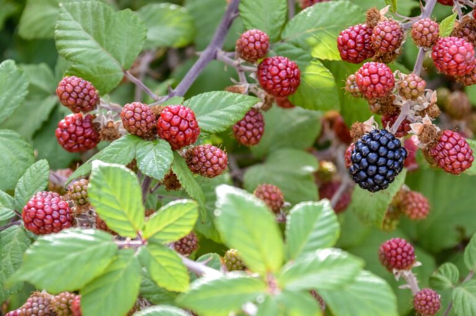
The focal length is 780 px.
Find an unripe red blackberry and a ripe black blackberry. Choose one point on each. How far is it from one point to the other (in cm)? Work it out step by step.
Unripe red blackberry: at (46, 213), depth ~ 24.7 cm
Ripe black blackberry: at (377, 160), depth ~ 25.6 cm
Gap across the image ~ 10.7 cm
Depth gap = 25.6 - 24.7 = 0.9 cm
Total distance = sqrt(gap across the image**2 + depth gap**2) = sqrt(10.7**2 + 0.9**2) = 10.7 cm
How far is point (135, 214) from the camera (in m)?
0.225
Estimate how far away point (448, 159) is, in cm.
26.0
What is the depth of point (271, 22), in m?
0.300
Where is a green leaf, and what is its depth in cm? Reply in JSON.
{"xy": [66, 259], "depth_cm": 21.0}
